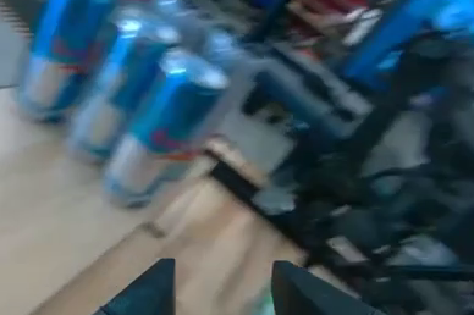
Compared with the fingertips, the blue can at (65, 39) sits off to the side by 114mm to the left.
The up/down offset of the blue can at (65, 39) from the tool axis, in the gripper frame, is 75mm up.
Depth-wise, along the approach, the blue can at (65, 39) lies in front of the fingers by 260mm.
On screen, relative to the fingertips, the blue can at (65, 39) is higher.
